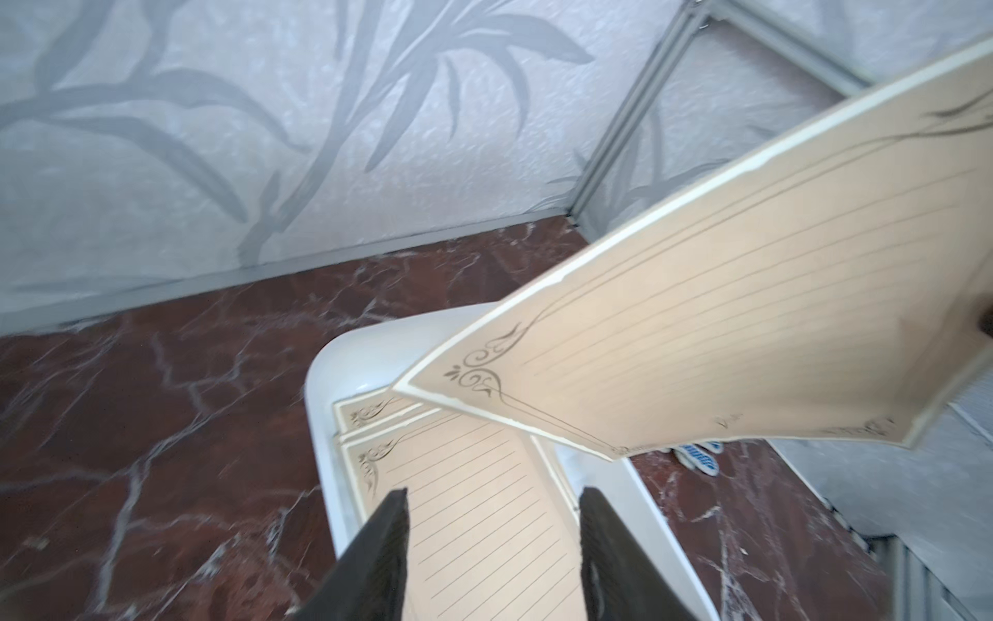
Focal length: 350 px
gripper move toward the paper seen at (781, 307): Right by 10.6 cm, up by 3.1 cm and forward by 5.2 cm
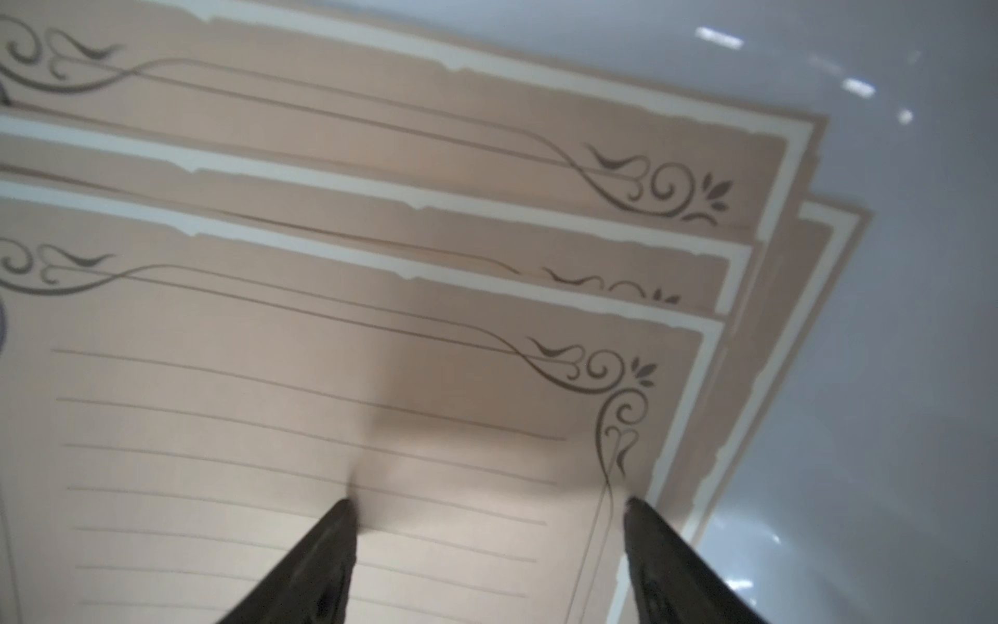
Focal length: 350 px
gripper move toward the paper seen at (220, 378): Left by 6.6 cm, up by 3.7 cm and forward by 0.7 cm
